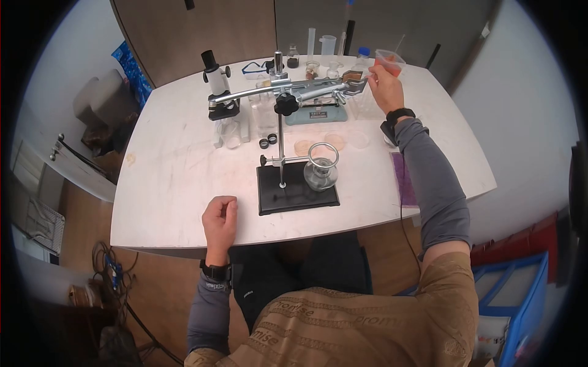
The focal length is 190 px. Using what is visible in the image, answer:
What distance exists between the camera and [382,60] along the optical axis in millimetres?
571

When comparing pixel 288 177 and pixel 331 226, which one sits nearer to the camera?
pixel 331 226

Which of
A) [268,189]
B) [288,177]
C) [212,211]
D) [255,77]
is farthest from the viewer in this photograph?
[255,77]

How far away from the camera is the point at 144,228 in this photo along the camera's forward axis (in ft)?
1.377

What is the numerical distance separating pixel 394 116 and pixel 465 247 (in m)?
0.305

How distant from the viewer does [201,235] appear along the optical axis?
42.1 centimetres

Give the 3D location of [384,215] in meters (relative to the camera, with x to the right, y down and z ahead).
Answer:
(0.224, 0.068, 0.451)

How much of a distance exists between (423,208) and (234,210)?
39.6 centimetres

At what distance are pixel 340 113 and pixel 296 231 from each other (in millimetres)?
375

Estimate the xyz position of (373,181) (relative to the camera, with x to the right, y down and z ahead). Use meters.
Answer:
(0.204, -0.020, 0.478)

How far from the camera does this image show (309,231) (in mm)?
433

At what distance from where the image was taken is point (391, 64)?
0.582 meters

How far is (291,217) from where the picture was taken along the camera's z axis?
446 millimetres

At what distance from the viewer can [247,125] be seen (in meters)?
0.520

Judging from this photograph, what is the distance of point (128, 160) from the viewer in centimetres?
51.7

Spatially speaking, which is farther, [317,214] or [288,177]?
[288,177]

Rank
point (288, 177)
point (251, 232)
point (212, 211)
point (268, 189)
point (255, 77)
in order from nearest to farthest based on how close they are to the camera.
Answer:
point (212, 211)
point (251, 232)
point (288, 177)
point (268, 189)
point (255, 77)

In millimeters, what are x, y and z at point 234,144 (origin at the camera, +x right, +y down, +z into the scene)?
(-184, -130, 515)

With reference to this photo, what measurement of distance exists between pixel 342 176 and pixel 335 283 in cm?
34.9

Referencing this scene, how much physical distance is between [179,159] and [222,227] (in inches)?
12.44

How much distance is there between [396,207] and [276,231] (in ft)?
1.050

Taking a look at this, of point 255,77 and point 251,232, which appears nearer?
point 251,232

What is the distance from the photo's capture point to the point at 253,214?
1.453 feet
